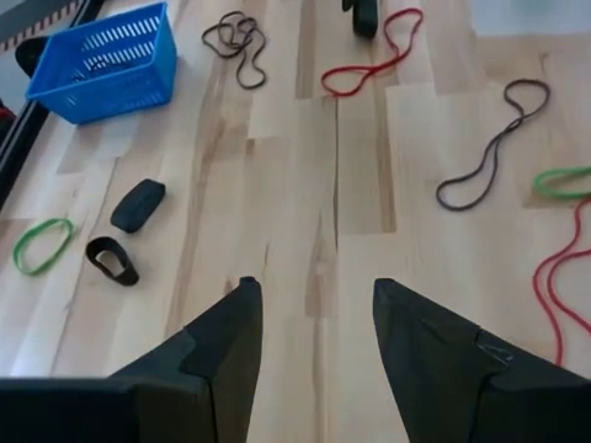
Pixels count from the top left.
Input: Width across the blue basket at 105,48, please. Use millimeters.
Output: 159 mm
